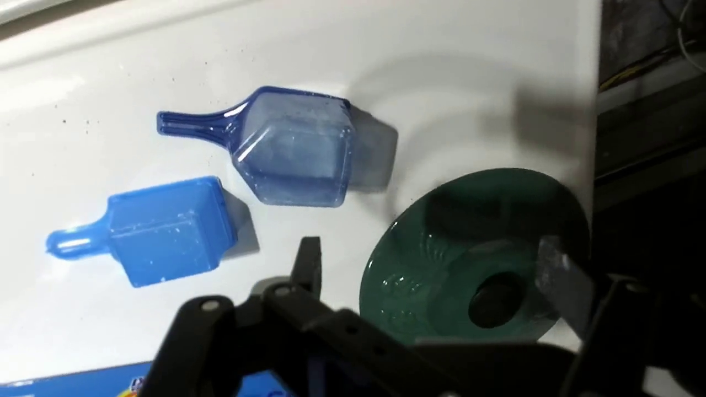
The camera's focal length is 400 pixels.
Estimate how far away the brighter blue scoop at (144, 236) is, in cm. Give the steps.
Physical size ≈ 12.6 cm
Edge pixels: (55, 256), (228, 218)
Apparent size = √((228 − 55)² + (256 − 218)²) = 177 px
Depth = focal length × physical size ÷ apparent size = 400 × 12.6 ÷ 177 = 28.5 cm
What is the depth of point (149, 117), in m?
0.272
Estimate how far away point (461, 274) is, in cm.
36.7
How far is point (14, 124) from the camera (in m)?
0.256
